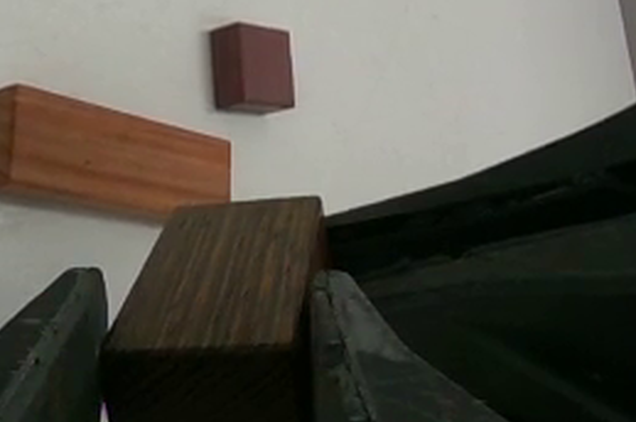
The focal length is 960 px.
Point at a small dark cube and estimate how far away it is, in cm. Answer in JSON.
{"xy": [251, 67], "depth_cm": 34.4}
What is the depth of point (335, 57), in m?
0.404
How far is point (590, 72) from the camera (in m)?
0.599
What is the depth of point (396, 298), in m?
0.173
